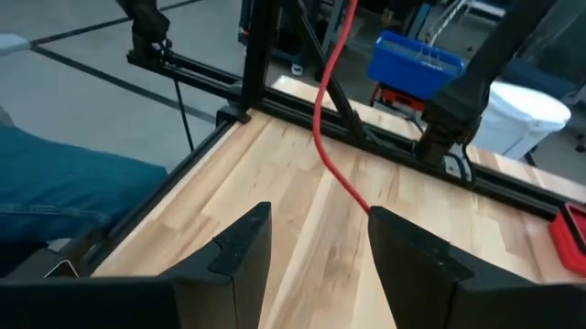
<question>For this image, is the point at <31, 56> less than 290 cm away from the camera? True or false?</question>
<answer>true</answer>
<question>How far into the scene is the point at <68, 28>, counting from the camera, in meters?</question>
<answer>Looks like 2.192 m.</answer>
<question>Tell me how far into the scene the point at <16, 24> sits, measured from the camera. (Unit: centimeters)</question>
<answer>I'd say 207.4 cm.</answer>
